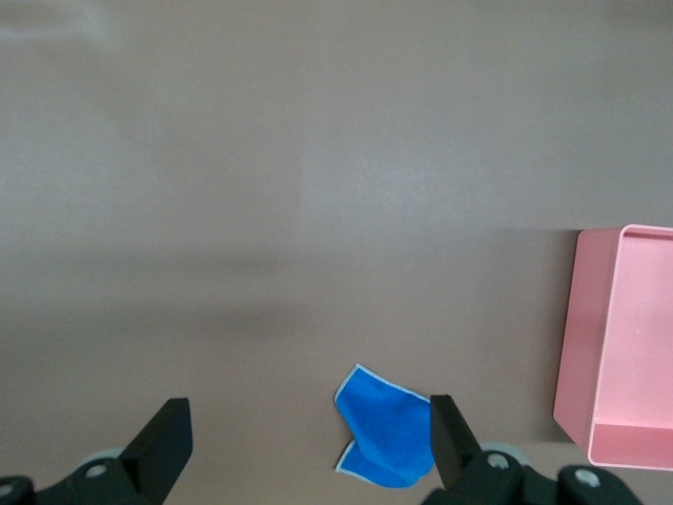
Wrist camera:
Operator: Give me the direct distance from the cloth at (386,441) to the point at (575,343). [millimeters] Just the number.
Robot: 313
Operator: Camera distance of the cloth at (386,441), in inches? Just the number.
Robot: 23.7
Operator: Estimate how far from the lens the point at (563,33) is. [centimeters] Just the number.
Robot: 58.5
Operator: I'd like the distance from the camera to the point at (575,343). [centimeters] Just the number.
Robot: 59.0
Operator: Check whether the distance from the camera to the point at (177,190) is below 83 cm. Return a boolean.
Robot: True
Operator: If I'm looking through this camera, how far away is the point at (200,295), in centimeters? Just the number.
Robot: 60.6
